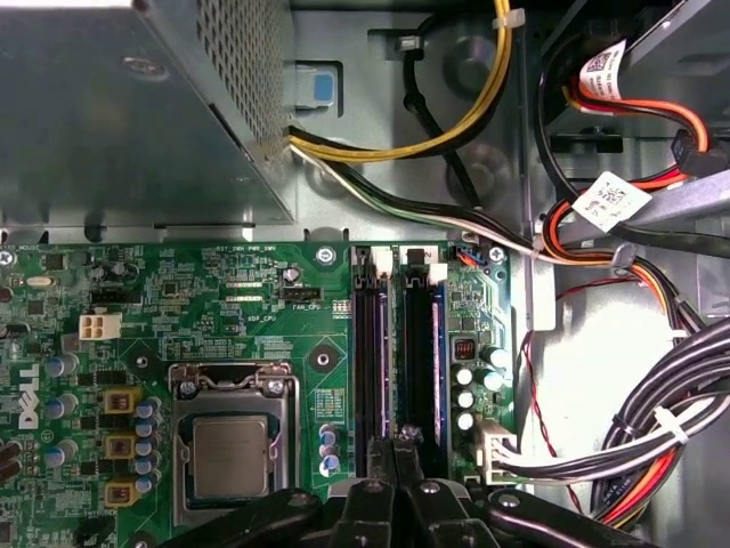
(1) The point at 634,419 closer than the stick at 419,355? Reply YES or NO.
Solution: YES
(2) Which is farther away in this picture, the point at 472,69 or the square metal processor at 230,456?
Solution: point at 472,69
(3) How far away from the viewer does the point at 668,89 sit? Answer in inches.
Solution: 6.1
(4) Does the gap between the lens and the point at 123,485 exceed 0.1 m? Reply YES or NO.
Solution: YES
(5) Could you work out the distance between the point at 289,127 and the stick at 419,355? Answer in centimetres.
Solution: 10.5
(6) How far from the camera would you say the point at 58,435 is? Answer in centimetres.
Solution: 18.5
